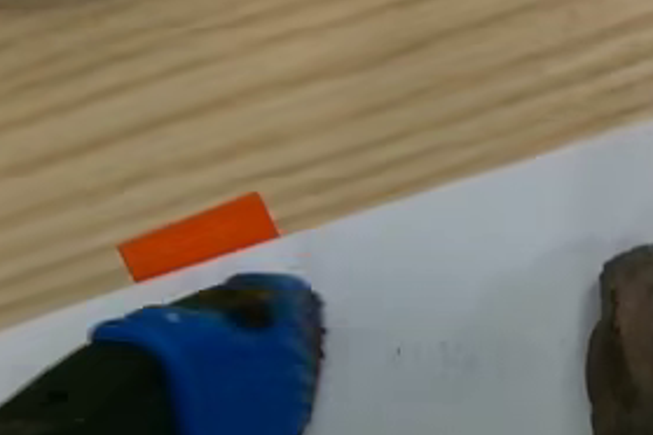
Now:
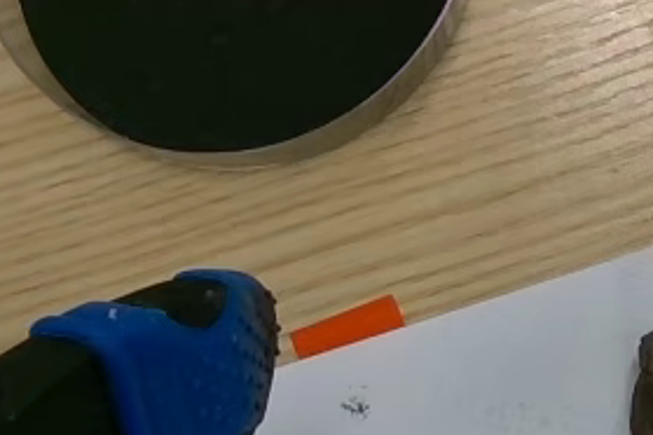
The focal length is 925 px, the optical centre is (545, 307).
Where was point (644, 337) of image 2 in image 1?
[609, 264]
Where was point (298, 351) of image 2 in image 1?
[132, 272]
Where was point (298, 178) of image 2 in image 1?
[107, 19]
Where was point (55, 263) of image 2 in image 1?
out of view
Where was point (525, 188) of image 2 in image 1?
[443, 38]
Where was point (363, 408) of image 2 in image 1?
hidden
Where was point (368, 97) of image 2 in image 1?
out of view
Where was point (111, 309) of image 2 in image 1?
on the gripper
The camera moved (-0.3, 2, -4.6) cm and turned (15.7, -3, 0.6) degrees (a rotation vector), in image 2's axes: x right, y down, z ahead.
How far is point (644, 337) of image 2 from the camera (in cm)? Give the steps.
Same point in image 1: (609, 264)
Lens distortion: small
Corrected for the turn = (609, 264) rotated by (-15.7, 3, -0.6) degrees = (661, 521)
Shift in y = 521 - 337 = 184 px
Pixels from centre = 521 - 307 = 214 px
Depth = (focal length * move down - pixels from centre * move ahead) / shift = (925 * 2 - 214 * (-4.6)) / 184 = (1850 - (-984.4)) / 184 = 2834.4 / 184 = 15.4 cm
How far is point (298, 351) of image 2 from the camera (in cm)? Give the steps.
Same point in image 1: (132, 272)
Lens distortion: small
Corrected for the turn = (132, 272) rotated by (-15.7, 3, -0.6) degrees = (179, 532)
Shift in y = 532 - 351 = 181 px
Pixels from centre = 532 - 307 = 225 px
Depth = (focal length * move down - pixels from centre * move ahead) / shift = (925 * 2 - 225 * (-4.6)) / 181 = (1850 - (-1035)) / 181 = 2885 / 181 = 15.9 cm
